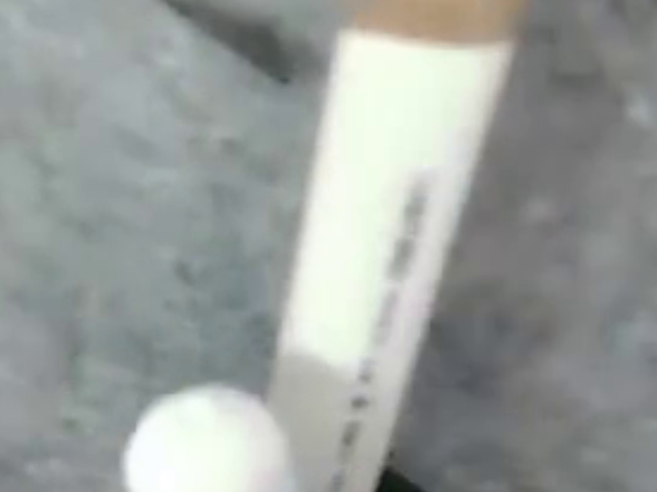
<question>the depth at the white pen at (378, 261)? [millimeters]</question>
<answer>83 mm</answer>
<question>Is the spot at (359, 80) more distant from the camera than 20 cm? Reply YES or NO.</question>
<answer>NO</answer>
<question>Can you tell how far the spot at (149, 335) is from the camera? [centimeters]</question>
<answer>10.1 cm</answer>
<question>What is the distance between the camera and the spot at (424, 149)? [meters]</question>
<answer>0.078 m</answer>
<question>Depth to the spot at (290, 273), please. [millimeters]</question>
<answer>96 mm</answer>
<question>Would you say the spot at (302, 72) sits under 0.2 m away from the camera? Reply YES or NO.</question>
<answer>YES</answer>
